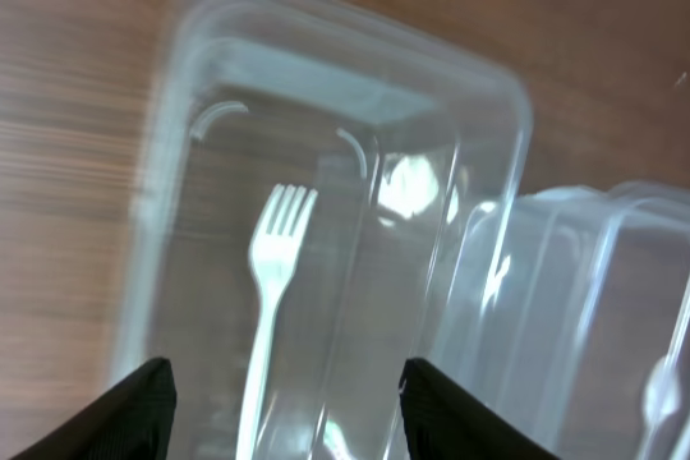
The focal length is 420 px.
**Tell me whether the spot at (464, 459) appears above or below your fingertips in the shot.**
Below.

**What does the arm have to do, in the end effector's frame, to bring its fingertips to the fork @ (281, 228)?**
6 mm to the left; 30 mm down; 142 mm forward.

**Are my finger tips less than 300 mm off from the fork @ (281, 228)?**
Yes.

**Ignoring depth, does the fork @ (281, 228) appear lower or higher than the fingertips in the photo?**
Higher.

